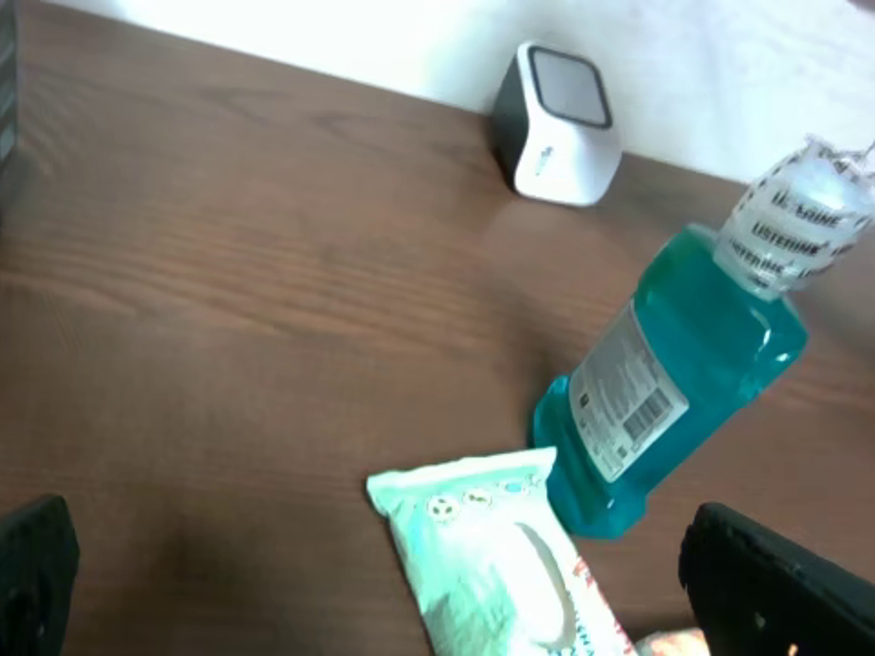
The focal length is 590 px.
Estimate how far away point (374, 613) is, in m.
0.221
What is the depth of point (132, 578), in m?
0.204
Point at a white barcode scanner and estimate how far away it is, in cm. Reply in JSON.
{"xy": [555, 130], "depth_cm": 45.6}
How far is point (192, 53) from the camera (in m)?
0.494
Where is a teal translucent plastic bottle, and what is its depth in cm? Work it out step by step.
Location: (704, 338)
Edges: (649, 264), (770, 383)
Apparent size = sqrt((770 - 649)^2 + (383 - 264)^2) = 170 px
Physical size ≈ 6.1 cm
Distance from the camera = focal length * physical size / apparent size = 590 * 6.1 / 170 = 21.2 cm
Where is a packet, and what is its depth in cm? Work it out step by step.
Location: (509, 600)
Edges: (415, 598), (568, 539)
Apparent size = sqrt((568 - 415)^2 + (598 - 539)^2) = 164 px
Physical size ≈ 6.2 cm
Distance from the camera = focal length * physical size / apparent size = 590 * 6.2 / 164 = 22.3 cm
